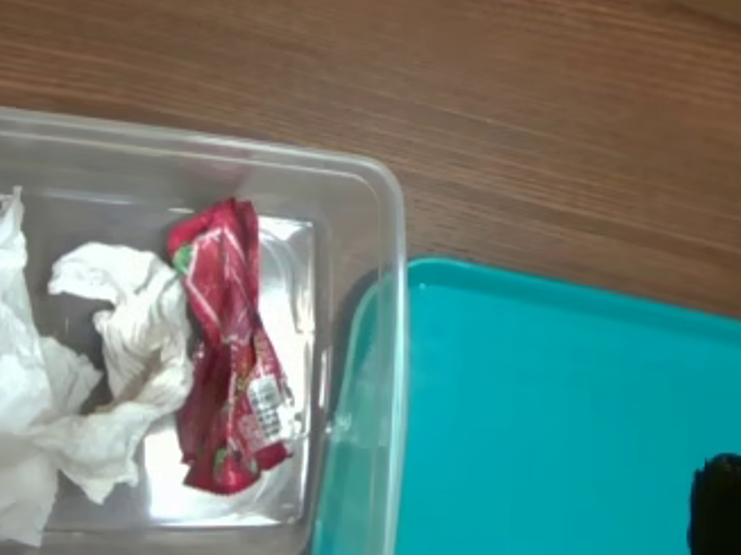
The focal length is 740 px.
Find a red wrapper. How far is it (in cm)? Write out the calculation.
Pixel: (234, 413)
Endpoints: (222, 203), (237, 490)
Apparent span = sqrt((237 - 222)^2 + (490 - 203)^2) = 287 px
Physical span ≈ 13.3 cm
Distance from the camera = focal length * physical span / apparent span = 740 * 13.3 / 287 = 34.3 cm
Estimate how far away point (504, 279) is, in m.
0.425
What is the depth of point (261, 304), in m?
0.388
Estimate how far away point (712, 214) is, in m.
0.490
